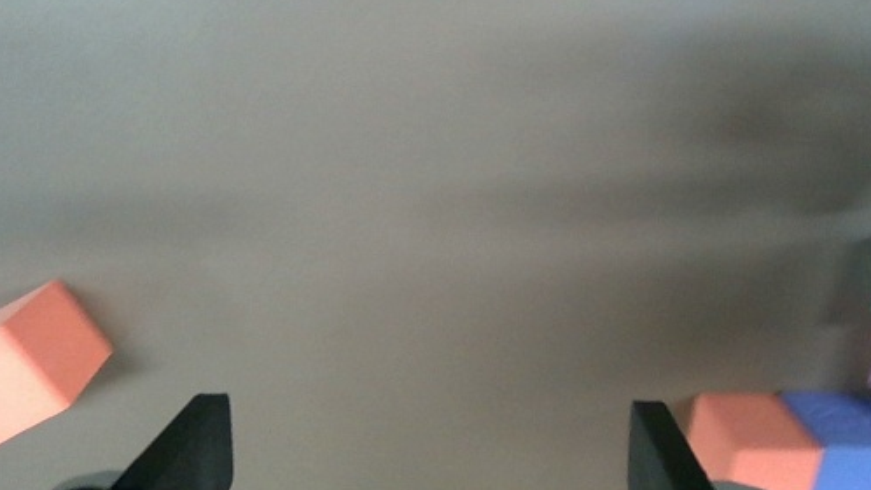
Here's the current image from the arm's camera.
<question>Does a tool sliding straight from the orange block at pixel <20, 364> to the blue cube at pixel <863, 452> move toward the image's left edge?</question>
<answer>No</answer>
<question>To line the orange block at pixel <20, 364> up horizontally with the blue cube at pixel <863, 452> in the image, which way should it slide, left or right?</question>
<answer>Right</answer>
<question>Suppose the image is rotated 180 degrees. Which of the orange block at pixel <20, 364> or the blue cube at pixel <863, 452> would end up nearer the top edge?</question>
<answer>The blue cube</answer>
